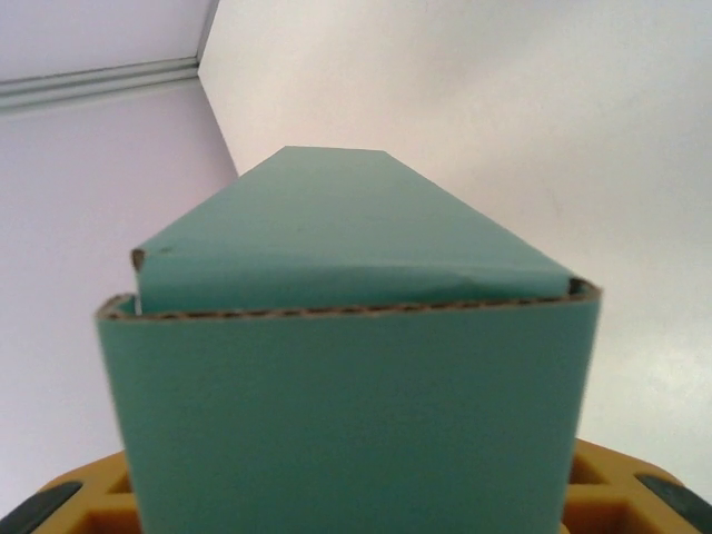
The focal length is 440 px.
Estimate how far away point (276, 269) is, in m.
0.050
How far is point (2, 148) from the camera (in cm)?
65.2
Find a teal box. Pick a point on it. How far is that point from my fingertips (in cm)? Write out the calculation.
Where the fingertips would meet: at (363, 431), depth ~ 9.4 cm
Teal box: at (342, 355), depth ~ 4.7 cm
Forward = object depth - fingertip depth = 4.7 - 9.4 = -4.7 cm
Right of the fingertips ~ -0.3 cm
Down from the fingertips ~ -2.6 cm
Total distance = sqrt(forward**2 + right**2 + down**2) = sqrt((-4.7)**2 + (-0.3)**2 + (-2.6)**2) = 5.4 cm
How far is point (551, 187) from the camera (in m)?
0.273
